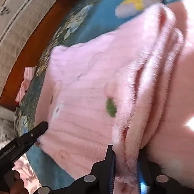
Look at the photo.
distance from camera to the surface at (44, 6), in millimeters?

842 mm.

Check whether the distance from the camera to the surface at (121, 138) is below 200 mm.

Yes.

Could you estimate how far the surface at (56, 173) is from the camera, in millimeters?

250 mm.

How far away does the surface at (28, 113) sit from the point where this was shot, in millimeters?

564 mm.

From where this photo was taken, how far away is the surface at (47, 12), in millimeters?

862 mm.

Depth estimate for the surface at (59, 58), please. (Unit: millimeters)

296 mm.

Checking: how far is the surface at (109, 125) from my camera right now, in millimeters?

139 mm.

